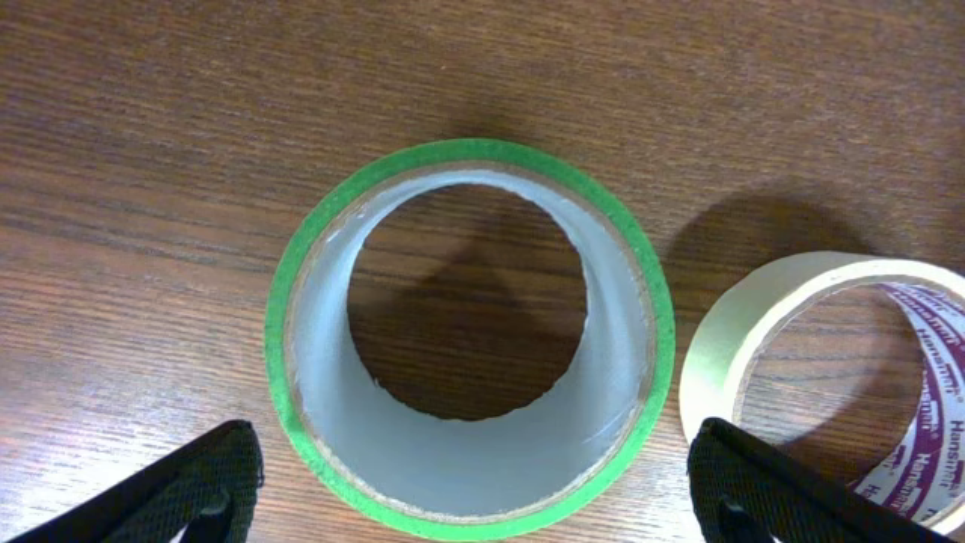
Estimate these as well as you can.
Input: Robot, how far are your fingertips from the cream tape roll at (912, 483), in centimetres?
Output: 15.2 centimetres.
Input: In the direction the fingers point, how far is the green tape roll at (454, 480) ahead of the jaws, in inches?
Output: 0.7 inches.
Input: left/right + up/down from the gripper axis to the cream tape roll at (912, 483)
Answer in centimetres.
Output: Right: 13.6 centimetres, then down: 5.5 centimetres.
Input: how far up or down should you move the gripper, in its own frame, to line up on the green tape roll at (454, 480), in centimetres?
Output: Down: 3.0 centimetres.
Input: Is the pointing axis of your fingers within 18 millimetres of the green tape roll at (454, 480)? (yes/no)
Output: No.
